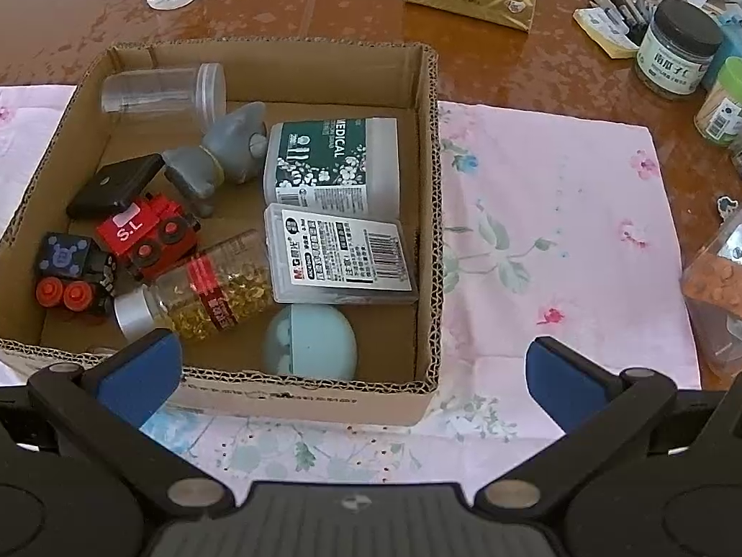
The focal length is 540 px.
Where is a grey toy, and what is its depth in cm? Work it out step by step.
Position in the image: (231, 153)
Endpoints: (178, 188), (266, 136)
Apparent span = sqrt((266 - 178)**2 + (188 - 136)**2) = 102 px
Actual span ~ 6.6 cm
Distance = focal length * actual span / apparent span = 540 * 6.6 / 102 = 34.9 cm
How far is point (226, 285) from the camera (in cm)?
27.7
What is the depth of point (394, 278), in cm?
30.8
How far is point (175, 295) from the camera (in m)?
0.275
